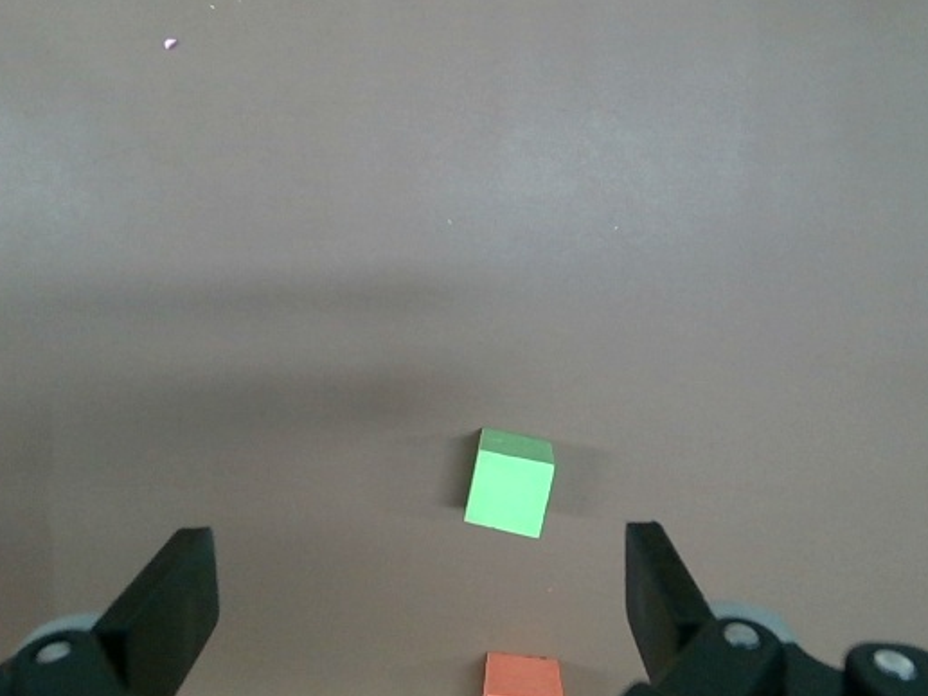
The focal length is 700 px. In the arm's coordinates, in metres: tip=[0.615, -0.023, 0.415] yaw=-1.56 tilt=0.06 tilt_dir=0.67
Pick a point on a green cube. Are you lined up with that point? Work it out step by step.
Green cube: at (513, 470)
Going straight down, the gripper lands at: (469, 317)
Error right in the image ≈ 0.034 m
Error up in the image ≈ -0.113 m
Image right, in the arm's axes = (cos(yaw), sin(yaw)) = (cos(-1.56), sin(-1.56)) = (0.011, -1.000)
Image up, in the arm's axes = (-sin(yaw), cos(yaw)) = (1.000, 0.011)
Move = error right × image right + error up × image up = 0.034 × (0.011, -1.000) + (-0.113) × (1.000, 0.011) = (-0.113, -0.035) m
New position = tip + move = (0.615, -0.023) + (-0.113, -0.035) = (0.502, -0.058) m
Distance to move = √((-0.113)² + (-0.035)²) = 0.118 m
Lined up (within 0.02 m)? 0.118 ≥ 0.02, so no
